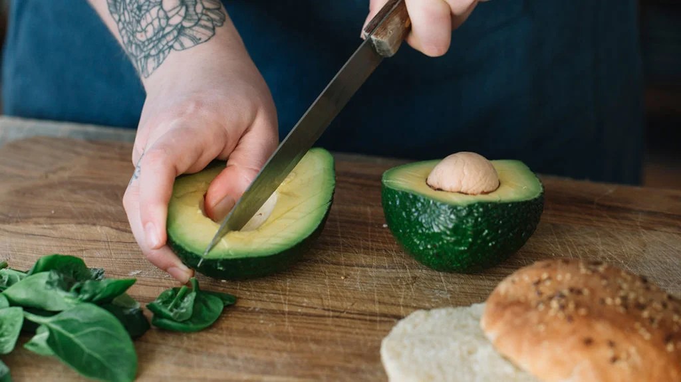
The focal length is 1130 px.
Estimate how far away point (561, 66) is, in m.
0.742
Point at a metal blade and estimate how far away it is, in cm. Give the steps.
Pixel: (302, 139)
Opposite edges: (203, 255), (373, 49)
Span in the image = sqrt((373 - 203)^2 + (255 - 49)^2) = 267 px
Real span: about 13.0 cm
Distance = focal length * real span / span in the image = 1130 * 13.0 / 267 = 55.0 cm
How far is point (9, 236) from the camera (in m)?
0.579
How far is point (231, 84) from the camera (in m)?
0.582
